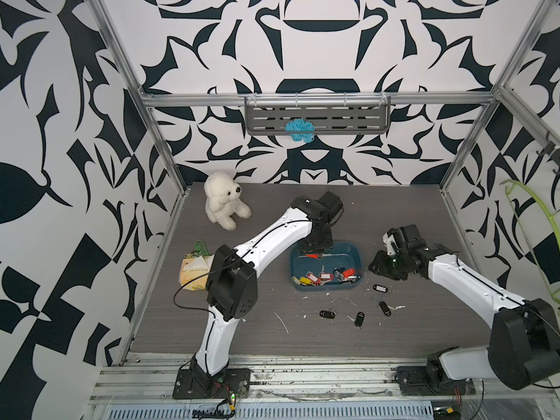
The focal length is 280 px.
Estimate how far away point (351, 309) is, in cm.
89.1
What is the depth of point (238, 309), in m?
0.520
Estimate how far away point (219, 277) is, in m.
0.530
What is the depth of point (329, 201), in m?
0.716
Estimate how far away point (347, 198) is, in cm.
127.1
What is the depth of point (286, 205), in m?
0.639
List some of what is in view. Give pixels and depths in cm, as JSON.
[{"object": "white teddy bear", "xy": [223, 202], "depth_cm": 97.9}]
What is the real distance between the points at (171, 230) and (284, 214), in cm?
71.4
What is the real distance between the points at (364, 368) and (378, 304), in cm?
19.6
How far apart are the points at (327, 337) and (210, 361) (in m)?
0.359
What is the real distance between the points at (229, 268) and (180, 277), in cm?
43.4
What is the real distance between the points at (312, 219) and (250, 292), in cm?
20.4
